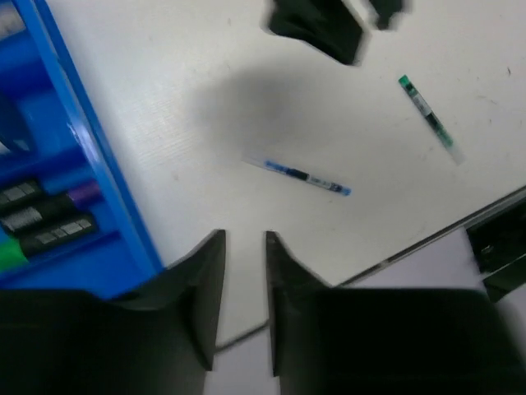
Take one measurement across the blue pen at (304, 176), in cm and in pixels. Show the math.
True span ≈ 12.3 cm
Endpoints: (256, 160), (350, 192)
Apparent span = √((350 - 256)² + (192 - 160)²) = 99 px
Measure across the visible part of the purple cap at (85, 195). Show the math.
True span ≈ 2.1 cm
Endpoints: (80, 185), (90, 204)
Apparent span = √((90 - 80)² + (204 - 185)²) = 21 px
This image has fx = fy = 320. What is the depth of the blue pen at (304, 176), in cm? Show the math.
Distance = focal length × true span / apparent span = 320 × 12.3 / 99 = 39.8 cm
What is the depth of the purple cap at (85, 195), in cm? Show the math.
Distance = focal length × true span / apparent span = 320 × 2.1 / 21 = 32.0 cm
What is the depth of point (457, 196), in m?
0.436
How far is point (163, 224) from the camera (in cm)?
36.2
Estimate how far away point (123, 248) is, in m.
0.352
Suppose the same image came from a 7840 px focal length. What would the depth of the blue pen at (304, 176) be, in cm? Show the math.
Distance = focal length × true span / apparent span = 7840 × 12.3 / 99 = 974.1 cm
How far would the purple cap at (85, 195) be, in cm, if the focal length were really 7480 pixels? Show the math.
Distance = focal length × true span / apparent span = 7480 × 2.1 / 21 = 748.0 cm
